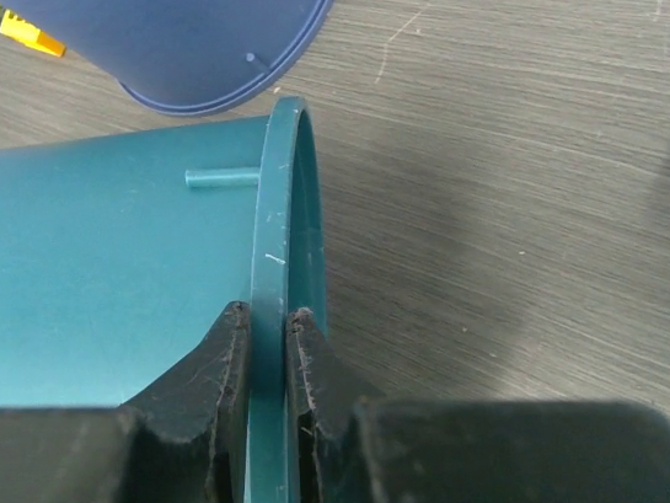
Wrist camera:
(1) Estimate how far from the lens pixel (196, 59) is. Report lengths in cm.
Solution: 36.4 cm
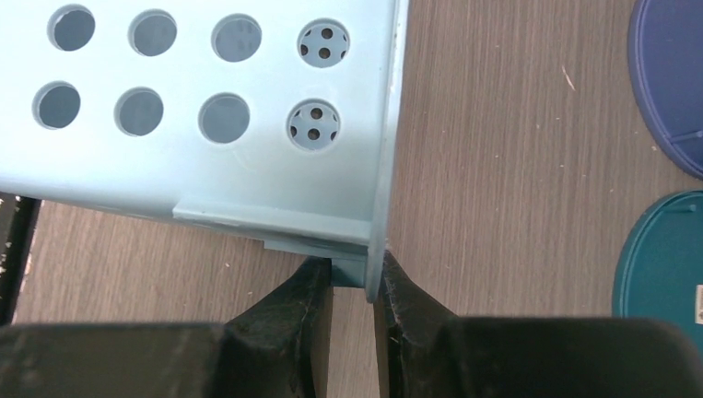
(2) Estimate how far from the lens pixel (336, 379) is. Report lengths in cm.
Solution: 27.2 cm
